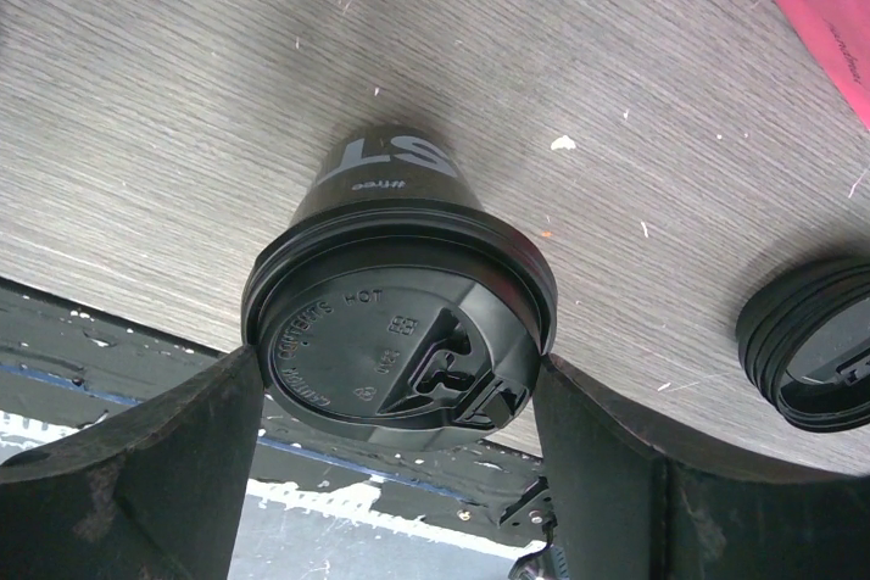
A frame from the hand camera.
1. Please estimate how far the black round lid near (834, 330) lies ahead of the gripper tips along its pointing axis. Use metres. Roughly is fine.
0.07 m
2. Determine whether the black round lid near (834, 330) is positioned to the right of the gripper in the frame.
yes
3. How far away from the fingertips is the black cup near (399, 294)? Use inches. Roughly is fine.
1 in
